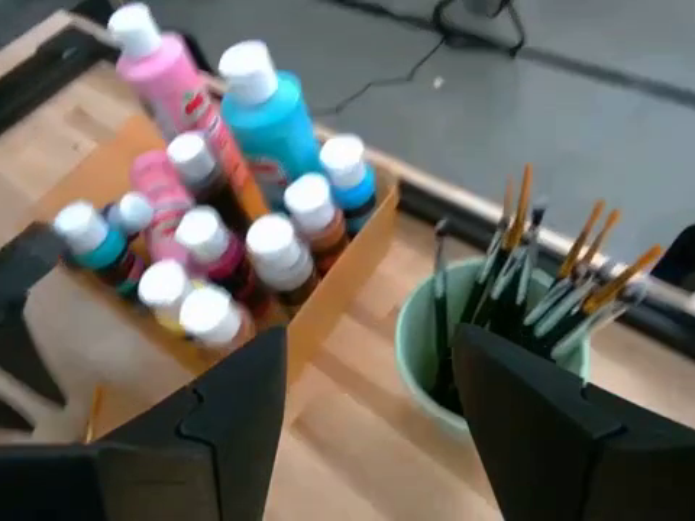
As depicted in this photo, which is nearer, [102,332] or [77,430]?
[77,430]

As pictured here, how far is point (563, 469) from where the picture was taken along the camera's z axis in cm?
6.5

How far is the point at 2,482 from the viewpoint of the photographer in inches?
1.34

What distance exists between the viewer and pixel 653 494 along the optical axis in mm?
50

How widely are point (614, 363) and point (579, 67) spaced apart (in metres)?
1.609

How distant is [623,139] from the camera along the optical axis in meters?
1.410

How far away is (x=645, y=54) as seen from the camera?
1577 mm

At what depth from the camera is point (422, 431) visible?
294 mm

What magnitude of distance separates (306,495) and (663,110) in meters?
1.635

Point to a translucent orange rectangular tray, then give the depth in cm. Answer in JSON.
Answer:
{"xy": [346, 261], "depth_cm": 30.3}

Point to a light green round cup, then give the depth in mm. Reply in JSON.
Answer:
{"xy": [416, 336], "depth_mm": 233}

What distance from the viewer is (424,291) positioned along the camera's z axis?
229mm

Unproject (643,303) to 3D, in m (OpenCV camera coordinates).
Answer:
(0.187, 0.027, 0.300)

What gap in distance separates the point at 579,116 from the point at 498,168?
32.7 centimetres

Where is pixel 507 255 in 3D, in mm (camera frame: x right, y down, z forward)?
(72, -2, 215)

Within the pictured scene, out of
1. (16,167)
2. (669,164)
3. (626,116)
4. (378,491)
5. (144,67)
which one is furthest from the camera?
(626,116)

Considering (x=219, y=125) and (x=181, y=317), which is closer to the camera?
(x=181, y=317)

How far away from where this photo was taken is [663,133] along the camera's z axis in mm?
1395

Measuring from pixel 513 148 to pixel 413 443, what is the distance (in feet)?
4.404
